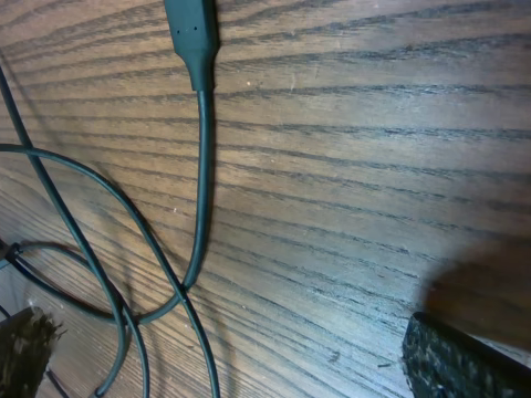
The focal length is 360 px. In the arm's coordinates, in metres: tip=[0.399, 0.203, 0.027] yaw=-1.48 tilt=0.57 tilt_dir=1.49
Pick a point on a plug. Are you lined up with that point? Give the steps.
Plug: pixel (202, 43)
Where the gripper would land: (286, 271)
Offset right in the picture ≈ -0.028 m
Offset up in the picture ≈ 0.073 m
Picture right, in the arm's axes = (cos(yaw), sin(yaw)) = (cos(-1.48), sin(-1.48)) = (0.091, -0.996)
Picture up, in the arm's axes = (-sin(yaw), cos(yaw)) = (0.996, 0.091)
Move = offset right × picture right + offset up × picture up = -0.028 × (0.091, -0.996) + 0.073 × (0.996, 0.091) = (0.070, 0.035) m
New position = tip + move = (0.399, 0.203) + (0.070, 0.035) = (0.469, 0.238) m
Length of the move = √(0.070² + 0.035²) = 0.078 m
Lined up (within 0.02 m)? 0.078 ≥ 0.02, so no
